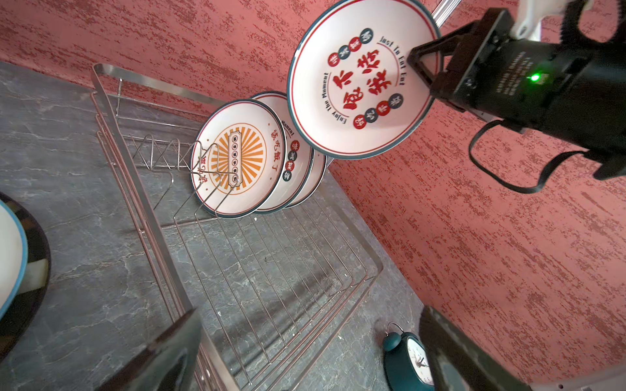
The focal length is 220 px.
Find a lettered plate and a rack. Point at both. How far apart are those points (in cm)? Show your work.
Lettered plate: pixel (238, 153), depth ≈ 36.1 cm
Rack: pixel (279, 274), depth ≈ 37.9 cm
Gap across the image ≈ 20.3 cm
Depth gap = 37.9 − 36.1 = 1.8 cm
Straight-line distance = √(gap across the image² + depth gap²) = √(20.3² + 1.8²) = 20.4 cm
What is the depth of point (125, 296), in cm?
23.2
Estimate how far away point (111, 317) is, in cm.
21.4
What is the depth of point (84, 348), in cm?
19.2
